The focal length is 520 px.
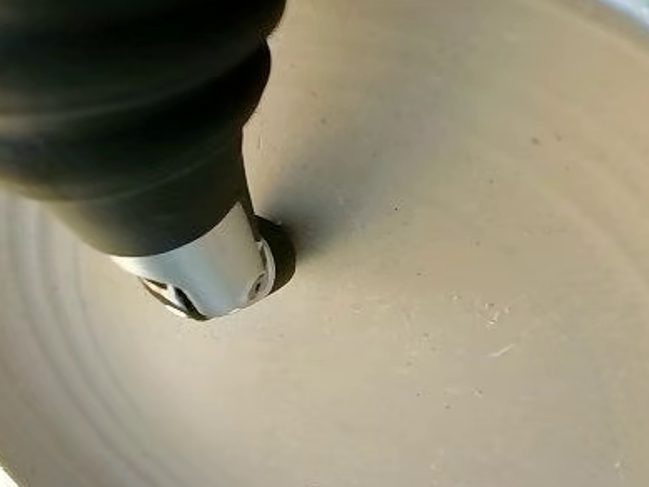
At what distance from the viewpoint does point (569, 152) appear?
0.340 feet

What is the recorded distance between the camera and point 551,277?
4.68 inches

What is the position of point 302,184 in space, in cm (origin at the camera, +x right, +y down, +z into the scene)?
(-0.6, -1.5, 13.5)

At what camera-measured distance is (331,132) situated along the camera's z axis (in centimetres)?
12.0

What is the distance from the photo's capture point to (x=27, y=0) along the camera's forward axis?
0.054 m

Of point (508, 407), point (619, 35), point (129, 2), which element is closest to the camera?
point (129, 2)

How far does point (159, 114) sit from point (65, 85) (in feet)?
0.041

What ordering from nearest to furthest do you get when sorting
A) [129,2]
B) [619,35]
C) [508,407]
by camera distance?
[129,2] < [619,35] < [508,407]

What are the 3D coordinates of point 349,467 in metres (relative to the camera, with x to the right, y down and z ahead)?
(0.008, 0.073, 0.173)

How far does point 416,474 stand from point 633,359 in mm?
74

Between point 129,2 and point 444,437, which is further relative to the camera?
point 444,437

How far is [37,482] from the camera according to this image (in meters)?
0.181

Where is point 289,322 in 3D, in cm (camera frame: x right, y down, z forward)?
(-1.1, 2.5, 16.6)

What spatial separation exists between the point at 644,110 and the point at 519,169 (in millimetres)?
26

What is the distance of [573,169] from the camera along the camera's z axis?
0.106 m

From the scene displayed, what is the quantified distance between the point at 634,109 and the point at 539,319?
0.053m

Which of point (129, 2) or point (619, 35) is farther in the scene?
point (619, 35)

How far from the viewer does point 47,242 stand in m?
0.154

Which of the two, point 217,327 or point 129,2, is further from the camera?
point 217,327

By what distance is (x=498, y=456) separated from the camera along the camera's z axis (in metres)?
0.157

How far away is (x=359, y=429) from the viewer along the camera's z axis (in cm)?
16.7

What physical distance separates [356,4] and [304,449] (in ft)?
0.455

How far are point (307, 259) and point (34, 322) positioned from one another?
88 millimetres
